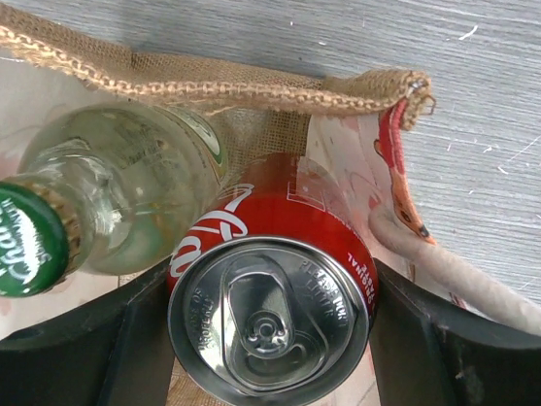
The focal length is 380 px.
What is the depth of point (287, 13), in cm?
22.4
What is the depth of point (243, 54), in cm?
22.9
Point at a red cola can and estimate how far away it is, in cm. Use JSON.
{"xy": [274, 283], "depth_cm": 9.6}
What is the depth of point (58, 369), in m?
0.065
